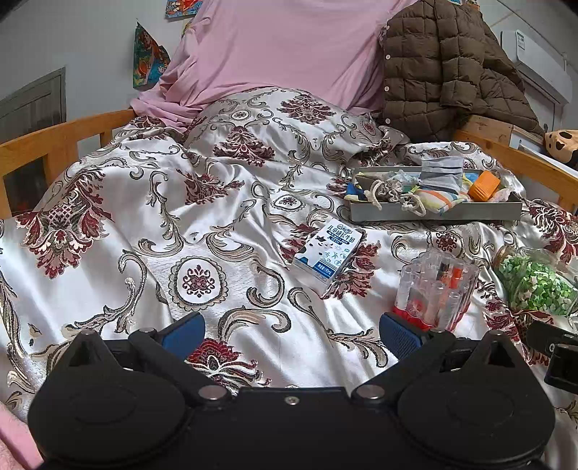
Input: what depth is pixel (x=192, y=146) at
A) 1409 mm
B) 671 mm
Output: B
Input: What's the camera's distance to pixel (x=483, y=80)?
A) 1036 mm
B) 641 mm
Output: B
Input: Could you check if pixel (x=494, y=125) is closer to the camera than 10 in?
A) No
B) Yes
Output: A
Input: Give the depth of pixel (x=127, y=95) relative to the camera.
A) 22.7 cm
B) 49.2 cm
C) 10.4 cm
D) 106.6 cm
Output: D
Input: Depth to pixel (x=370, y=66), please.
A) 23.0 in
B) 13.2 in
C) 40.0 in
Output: C
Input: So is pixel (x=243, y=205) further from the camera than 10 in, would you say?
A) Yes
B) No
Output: A
